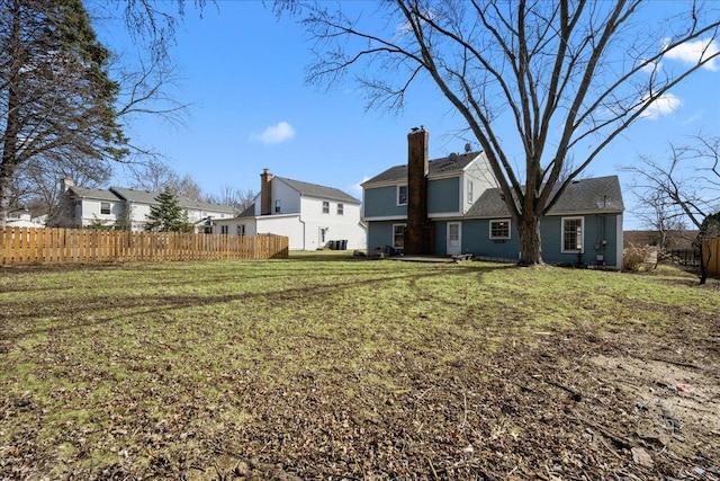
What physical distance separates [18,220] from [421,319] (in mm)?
41425

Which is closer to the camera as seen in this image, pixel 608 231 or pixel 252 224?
pixel 608 231

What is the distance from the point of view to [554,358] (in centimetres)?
378

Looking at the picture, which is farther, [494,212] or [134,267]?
[494,212]

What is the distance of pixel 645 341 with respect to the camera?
174 inches

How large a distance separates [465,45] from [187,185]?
157 ft

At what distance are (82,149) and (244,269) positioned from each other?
17.8ft

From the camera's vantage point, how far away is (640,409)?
2.71 meters

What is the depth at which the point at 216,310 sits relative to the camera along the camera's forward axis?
5398 mm

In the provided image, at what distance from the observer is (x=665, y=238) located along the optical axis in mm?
25984

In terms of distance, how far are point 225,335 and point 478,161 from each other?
19289 millimetres

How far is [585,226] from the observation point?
15641 mm

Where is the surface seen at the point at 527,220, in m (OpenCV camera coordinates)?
(6.30, -0.76, 12.76)

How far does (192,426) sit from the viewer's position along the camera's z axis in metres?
2.36

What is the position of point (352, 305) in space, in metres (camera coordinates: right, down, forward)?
(-0.13, 1.16, 6.00)

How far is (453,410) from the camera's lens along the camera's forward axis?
265 centimetres

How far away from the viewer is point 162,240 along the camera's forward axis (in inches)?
601

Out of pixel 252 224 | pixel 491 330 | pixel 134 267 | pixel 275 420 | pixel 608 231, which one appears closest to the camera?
pixel 275 420

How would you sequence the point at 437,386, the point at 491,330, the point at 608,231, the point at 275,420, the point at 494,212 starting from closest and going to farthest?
1. the point at 275,420
2. the point at 437,386
3. the point at 491,330
4. the point at 608,231
5. the point at 494,212

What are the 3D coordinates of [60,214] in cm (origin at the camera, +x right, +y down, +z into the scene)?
(-2643, -228, 2984)

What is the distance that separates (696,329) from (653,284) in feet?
17.4

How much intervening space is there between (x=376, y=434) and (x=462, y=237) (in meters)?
17.9

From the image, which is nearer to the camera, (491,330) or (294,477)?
(294,477)
